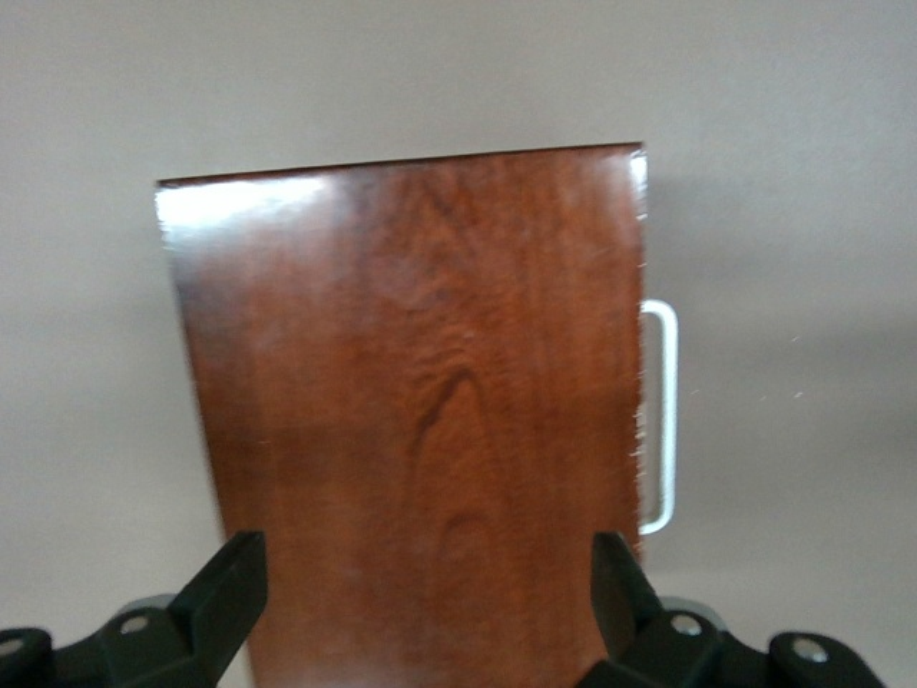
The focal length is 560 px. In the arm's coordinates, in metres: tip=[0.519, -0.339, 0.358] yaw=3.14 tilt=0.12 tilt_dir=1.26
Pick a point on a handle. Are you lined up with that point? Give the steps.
Handle: at (669, 417)
Spot straight below the gripper: (454, 404)
Error right in the image ≈ 0.194 m
Error up in the image ≈ -0.081 m
Image right, in the arm's axes = (cos(yaw), sin(yaw)) = (cos(3.14), sin(3.14)) = (-1.000, 0.002)
Image up, in the arm's axes = (-sin(yaw), cos(yaw)) = (-0.002, -1.000)
Move = error right · image right + error up · image up = 0.194 · (-1.000, 0.002) + (-0.081) · (-0.002, -1.000) = (-0.194, 0.081) m
Goal = tip + move = (0.519, -0.339) + (-0.194, 0.081) = (0.325, -0.258) m
Distance to move = √((-0.194)² + 0.081²) = 0.210 m
Lined up (within 0.02 m)? 0.210 ≥ 0.02, so no
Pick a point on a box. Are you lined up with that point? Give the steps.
Box: at (431, 416)
Spot straight below the gripper: (454, 404)
Error right in the image ≈ -0.014 m
Error up in the image ≈ -0.007 m
Image right, in the arm's axes = (cos(yaw), sin(yaw)) = (cos(3.14), sin(3.14)) = (-1.000, 0.002)
Image up, in the arm's axes = (-sin(yaw), cos(yaw)) = (-0.002, -1.000)
Move = error right · image right + error up · image up = -0.014 · (-1.000, 0.002) + (-0.007) · (-0.002, -1.000) = (0.014, 0.007) m
Goal = tip + move = (0.519, -0.339) + (0.014, 0.007) = (0.533, -0.332) m
Distance to move = √(0.014² + 0.007²) = 0.016 m
Lined up (within 0.02 m)? 0.016 < 0.02, so yes
